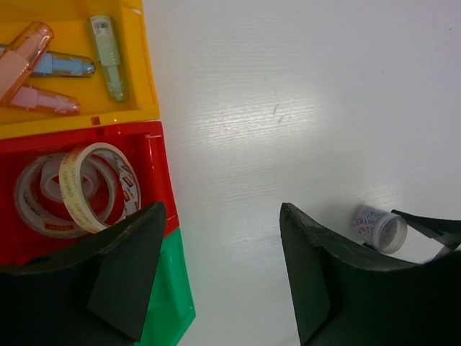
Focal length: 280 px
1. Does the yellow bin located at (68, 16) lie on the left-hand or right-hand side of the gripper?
Easy: left.
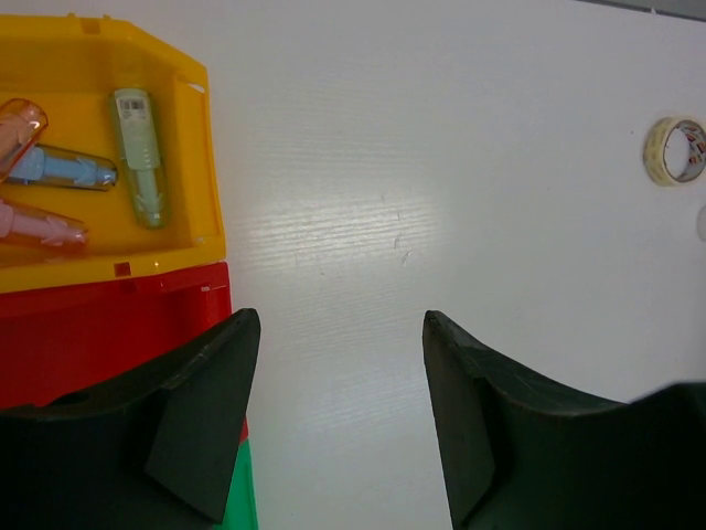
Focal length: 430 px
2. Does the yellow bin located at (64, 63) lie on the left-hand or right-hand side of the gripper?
Easy: left.
